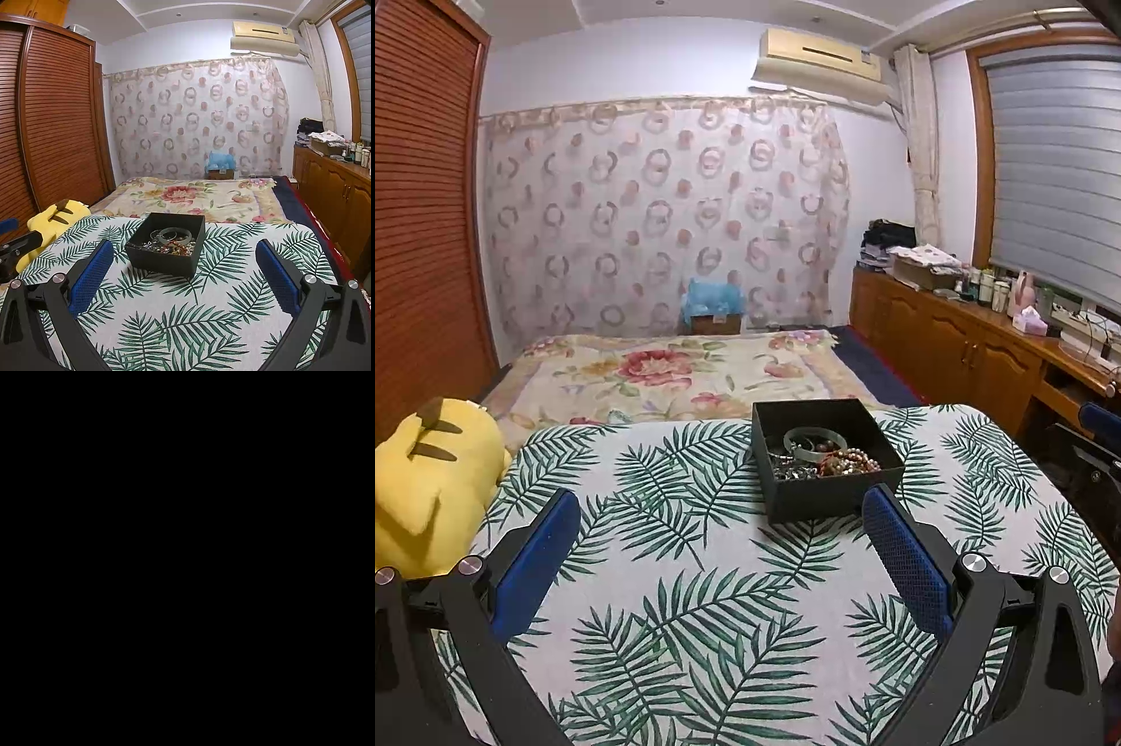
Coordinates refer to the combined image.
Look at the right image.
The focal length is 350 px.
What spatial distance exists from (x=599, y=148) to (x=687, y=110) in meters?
0.57

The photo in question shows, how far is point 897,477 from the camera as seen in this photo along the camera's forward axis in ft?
0.98

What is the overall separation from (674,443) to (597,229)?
1897 mm

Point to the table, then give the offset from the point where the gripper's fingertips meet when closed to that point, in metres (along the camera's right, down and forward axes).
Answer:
[666,574], offset (-0.054, 0.122, 0.119)

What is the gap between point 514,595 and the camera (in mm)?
56

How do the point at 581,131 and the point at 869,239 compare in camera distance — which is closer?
the point at 581,131

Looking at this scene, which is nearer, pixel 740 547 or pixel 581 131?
pixel 740 547

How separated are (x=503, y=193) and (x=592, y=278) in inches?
33.45

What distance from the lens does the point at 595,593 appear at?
220 mm

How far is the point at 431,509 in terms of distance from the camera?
1.096ft

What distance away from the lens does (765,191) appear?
198.5cm

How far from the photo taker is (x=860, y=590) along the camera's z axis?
23.8cm

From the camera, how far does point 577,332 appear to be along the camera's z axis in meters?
2.06

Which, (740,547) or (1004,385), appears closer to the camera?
(740,547)

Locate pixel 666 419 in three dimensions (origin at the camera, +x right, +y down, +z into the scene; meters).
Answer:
(-0.222, 0.127, 0.938)

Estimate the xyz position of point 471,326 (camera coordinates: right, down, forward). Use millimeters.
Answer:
(-955, -176, 944)

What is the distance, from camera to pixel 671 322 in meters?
2.19

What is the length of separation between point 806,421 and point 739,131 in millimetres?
2070
